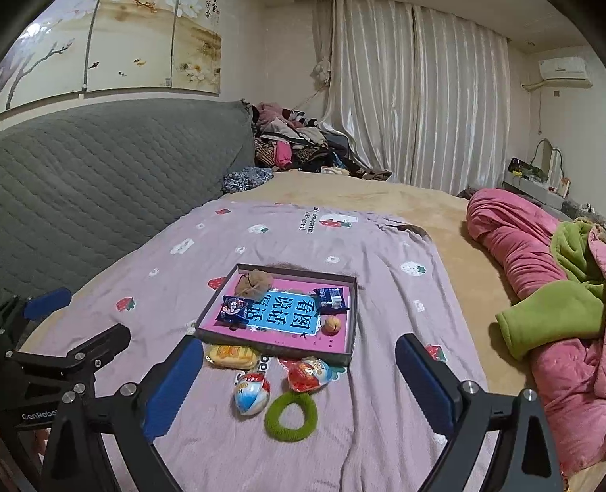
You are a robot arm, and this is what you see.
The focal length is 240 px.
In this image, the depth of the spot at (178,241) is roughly 0.76 meters.
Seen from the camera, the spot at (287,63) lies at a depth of 2.23 meters.
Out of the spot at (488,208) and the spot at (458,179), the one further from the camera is the spot at (458,179).
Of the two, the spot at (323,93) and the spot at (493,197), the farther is the spot at (323,93).
